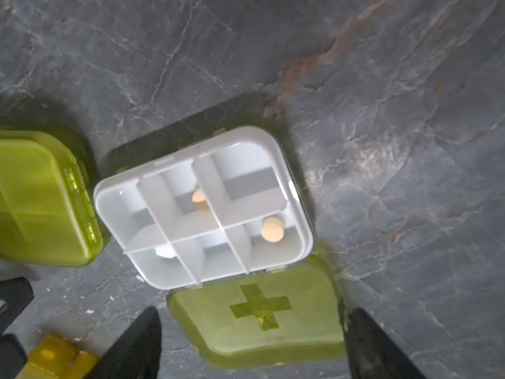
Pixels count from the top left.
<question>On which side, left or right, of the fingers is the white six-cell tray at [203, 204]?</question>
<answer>Left</answer>
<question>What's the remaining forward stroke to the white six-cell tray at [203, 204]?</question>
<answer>5.0 cm</answer>
